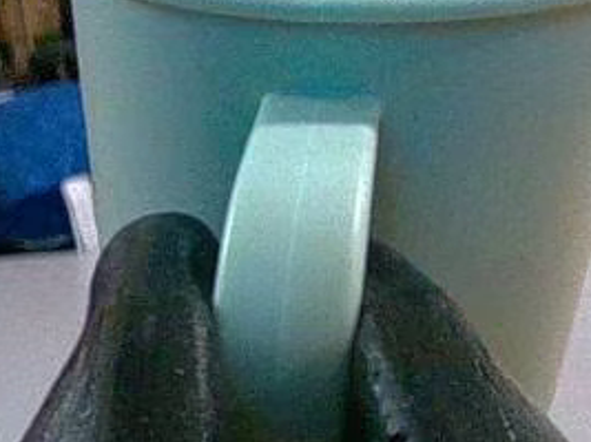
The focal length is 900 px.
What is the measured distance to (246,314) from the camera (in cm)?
7.4

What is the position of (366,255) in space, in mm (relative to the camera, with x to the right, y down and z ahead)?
(6, 3, 85)

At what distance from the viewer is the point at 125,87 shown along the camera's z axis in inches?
4.39

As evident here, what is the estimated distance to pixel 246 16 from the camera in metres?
0.091

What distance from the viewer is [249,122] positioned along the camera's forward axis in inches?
3.91

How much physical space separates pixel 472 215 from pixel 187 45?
0.129 ft

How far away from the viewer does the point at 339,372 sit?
0.074 m

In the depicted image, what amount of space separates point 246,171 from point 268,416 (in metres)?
0.022

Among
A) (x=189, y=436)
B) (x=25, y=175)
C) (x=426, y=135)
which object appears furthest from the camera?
(x=25, y=175)

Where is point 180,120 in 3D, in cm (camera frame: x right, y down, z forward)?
(-1.4, -1.2, 10.5)

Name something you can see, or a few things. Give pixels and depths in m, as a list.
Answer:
- mug handle [295, 328]: 0.074 m

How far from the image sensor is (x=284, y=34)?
9.2cm

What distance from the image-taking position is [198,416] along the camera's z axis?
63 millimetres

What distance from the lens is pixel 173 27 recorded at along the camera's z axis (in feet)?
0.322

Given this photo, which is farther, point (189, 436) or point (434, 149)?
point (434, 149)

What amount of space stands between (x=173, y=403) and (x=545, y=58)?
5.8 centimetres

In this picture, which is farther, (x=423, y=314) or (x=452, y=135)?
(x=452, y=135)
